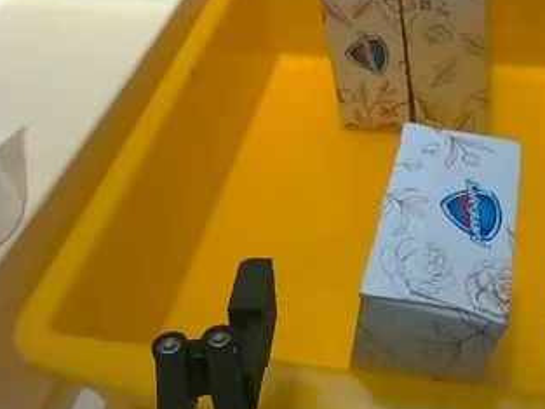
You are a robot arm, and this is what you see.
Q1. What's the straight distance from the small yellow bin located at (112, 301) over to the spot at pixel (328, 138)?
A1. Approximately 0.142m

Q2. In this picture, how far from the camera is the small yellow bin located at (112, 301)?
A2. Approximately 0.251m

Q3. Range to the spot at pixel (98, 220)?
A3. Approximately 0.243m

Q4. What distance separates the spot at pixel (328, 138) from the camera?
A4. Approximately 0.345m

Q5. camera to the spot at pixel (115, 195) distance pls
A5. Approximately 0.249m

